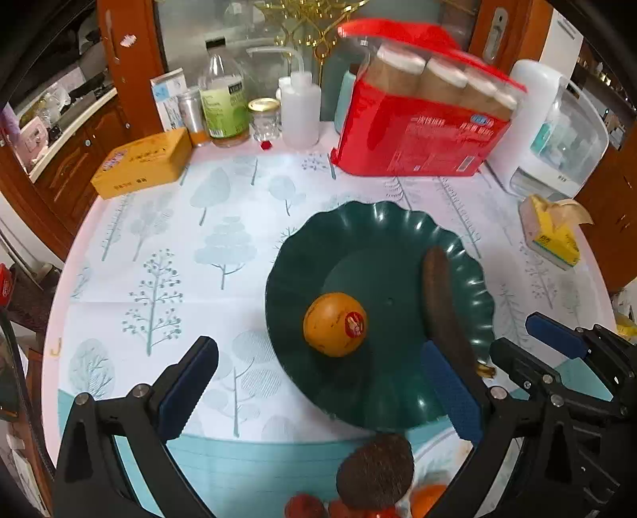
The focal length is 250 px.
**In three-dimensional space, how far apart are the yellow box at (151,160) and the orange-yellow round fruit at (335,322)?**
I get 34.9 cm.

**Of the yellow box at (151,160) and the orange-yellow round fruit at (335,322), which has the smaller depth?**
That's the orange-yellow round fruit.

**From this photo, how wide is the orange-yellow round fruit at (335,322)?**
roughly 4.9 cm

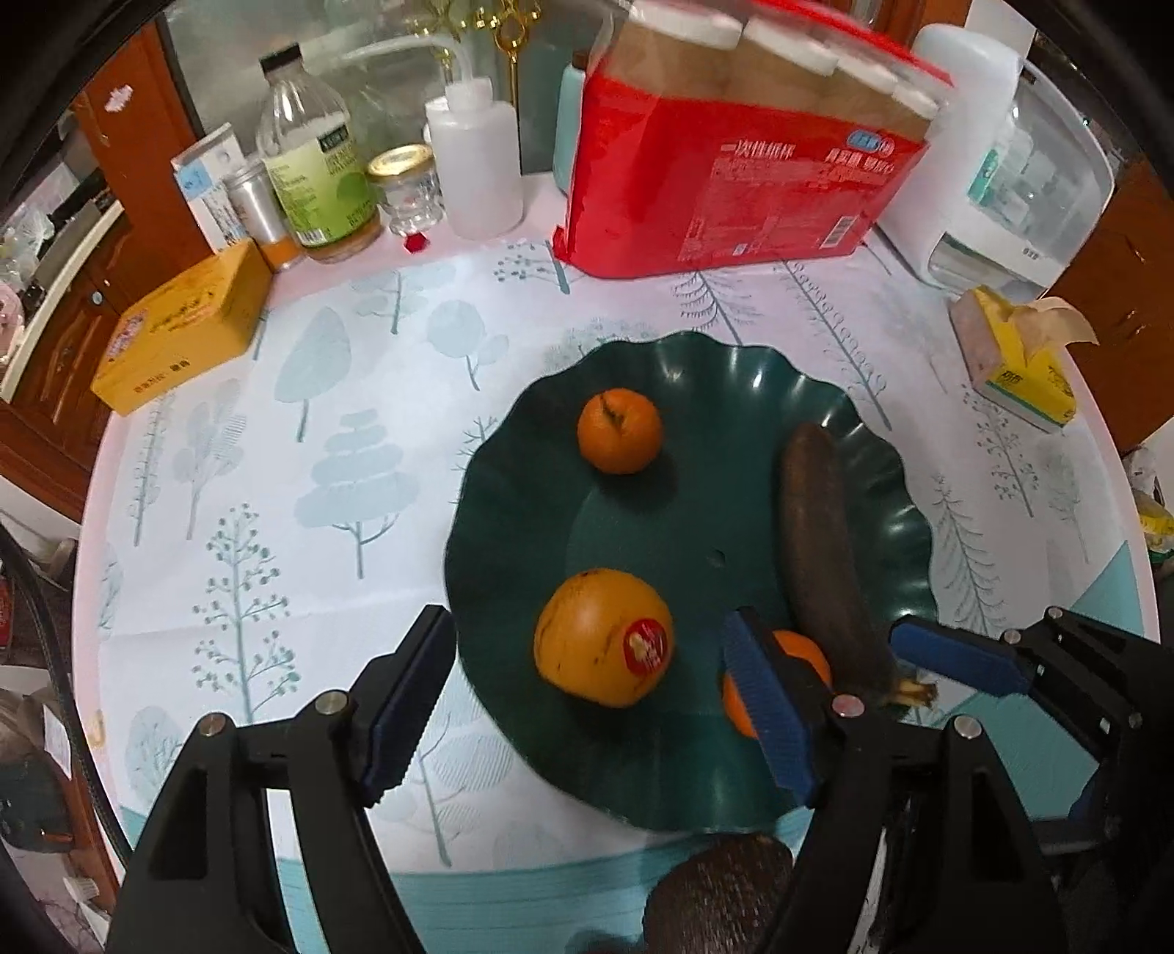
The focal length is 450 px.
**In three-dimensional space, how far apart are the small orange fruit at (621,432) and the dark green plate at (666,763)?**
I get 14.4 cm.

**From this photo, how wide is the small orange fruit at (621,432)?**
roughly 3.8 cm

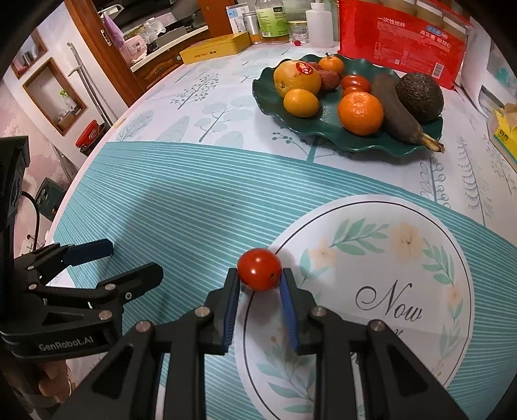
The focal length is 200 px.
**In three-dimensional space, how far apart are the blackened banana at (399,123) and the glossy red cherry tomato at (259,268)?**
I get 16.8 cm.

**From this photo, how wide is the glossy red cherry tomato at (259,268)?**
roughly 2.6 cm

